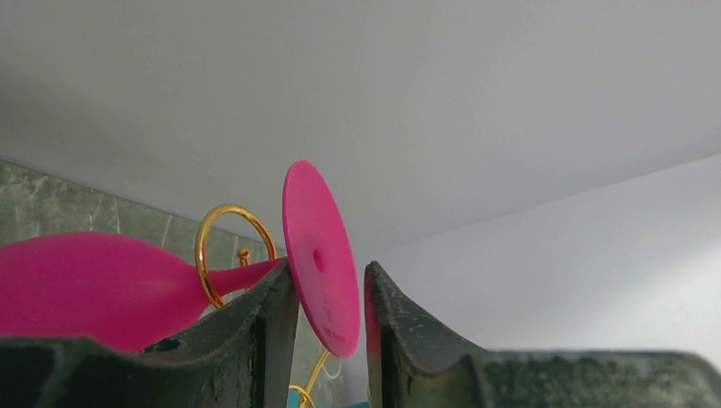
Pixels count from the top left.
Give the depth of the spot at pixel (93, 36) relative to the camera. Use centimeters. around 32.6 cm
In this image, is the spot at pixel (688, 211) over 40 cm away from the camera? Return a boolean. true
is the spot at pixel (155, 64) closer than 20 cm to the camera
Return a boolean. false
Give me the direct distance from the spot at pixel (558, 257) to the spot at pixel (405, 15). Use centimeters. around 68.4 cm
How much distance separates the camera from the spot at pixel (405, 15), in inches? around 14.5 in
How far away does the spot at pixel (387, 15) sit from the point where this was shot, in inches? around 14.3 in
